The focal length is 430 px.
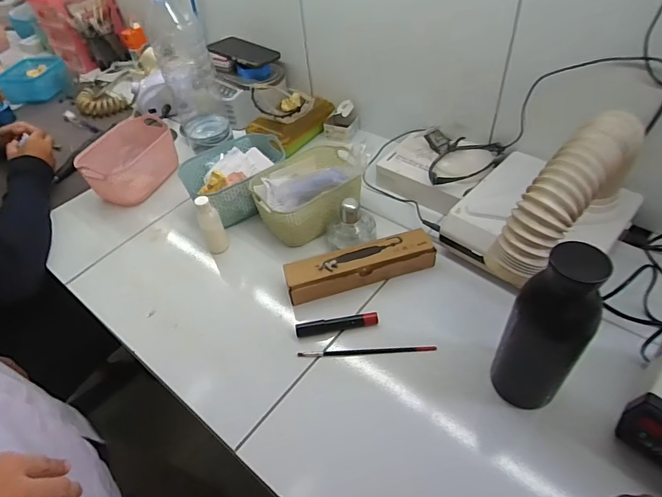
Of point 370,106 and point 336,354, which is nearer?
point 336,354

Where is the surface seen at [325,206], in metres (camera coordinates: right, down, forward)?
(-0.008, -0.063, 0.637)

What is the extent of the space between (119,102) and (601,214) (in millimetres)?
1018

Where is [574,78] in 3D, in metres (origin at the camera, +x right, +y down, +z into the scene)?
(0.322, -0.224, 0.567)

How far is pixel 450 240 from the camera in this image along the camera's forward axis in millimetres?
616

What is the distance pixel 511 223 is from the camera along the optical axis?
45.5cm

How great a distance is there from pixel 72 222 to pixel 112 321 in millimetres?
262

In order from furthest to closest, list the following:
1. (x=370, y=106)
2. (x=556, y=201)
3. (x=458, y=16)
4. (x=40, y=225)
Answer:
(x=370, y=106) > (x=40, y=225) > (x=458, y=16) > (x=556, y=201)

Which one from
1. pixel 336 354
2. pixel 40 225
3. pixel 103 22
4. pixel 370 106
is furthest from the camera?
pixel 103 22

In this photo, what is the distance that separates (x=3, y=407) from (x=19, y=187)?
1.449 feet

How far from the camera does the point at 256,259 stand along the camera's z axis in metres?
0.667

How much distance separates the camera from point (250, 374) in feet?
1.788

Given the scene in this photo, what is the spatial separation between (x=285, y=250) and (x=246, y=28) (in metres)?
0.543

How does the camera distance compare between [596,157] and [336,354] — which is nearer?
[596,157]

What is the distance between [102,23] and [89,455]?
41.60 inches

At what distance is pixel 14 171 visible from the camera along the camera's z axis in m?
0.782

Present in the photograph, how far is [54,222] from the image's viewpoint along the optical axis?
0.765 meters

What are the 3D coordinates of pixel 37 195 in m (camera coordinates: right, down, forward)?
(-0.532, -0.095, 0.778)

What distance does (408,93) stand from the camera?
78.0 cm

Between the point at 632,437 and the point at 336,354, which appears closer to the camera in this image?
the point at 632,437

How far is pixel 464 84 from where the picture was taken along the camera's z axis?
693mm

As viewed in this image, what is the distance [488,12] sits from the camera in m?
0.598

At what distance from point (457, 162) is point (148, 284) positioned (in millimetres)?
517
